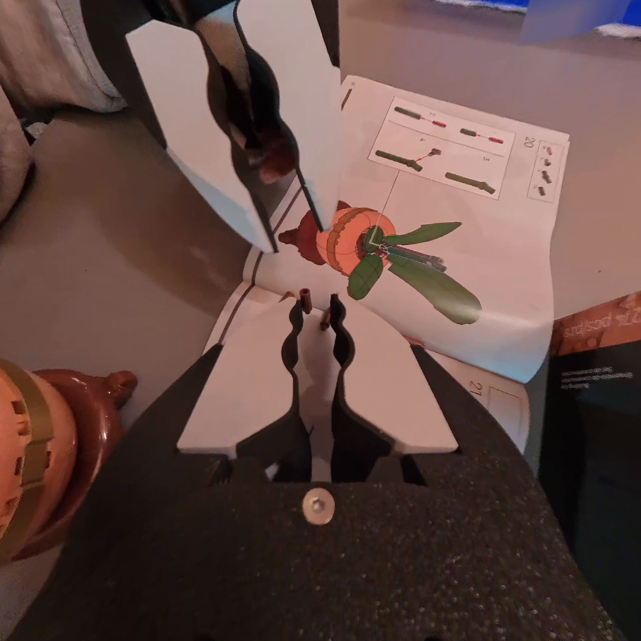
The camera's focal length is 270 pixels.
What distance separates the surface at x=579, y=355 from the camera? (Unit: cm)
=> I'd estimate 13.8 cm.
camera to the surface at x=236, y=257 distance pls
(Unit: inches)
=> 6.9 in.
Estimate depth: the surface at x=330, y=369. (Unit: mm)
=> 154 mm.
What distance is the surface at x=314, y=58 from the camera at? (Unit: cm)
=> Maybe 9.6 cm.
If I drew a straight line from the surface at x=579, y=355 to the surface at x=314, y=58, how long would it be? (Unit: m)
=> Around 0.180 m, point to point.
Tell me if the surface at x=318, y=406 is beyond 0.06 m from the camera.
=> Yes
